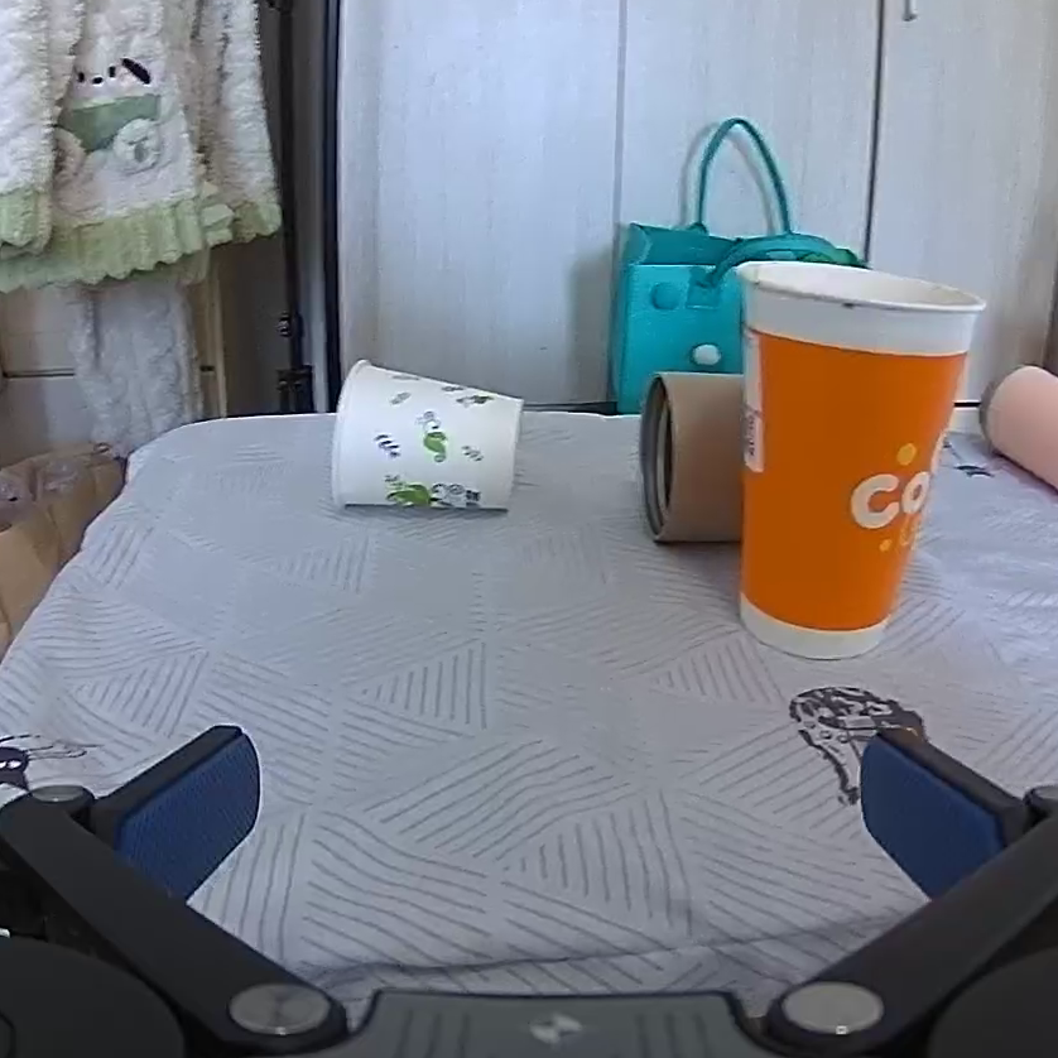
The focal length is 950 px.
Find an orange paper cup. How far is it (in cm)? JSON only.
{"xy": [850, 360], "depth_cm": 28.8}
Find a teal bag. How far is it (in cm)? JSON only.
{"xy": [674, 274], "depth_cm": 96.8}
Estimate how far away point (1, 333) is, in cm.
117.1
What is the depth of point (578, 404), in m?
1.212
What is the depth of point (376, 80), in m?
1.015
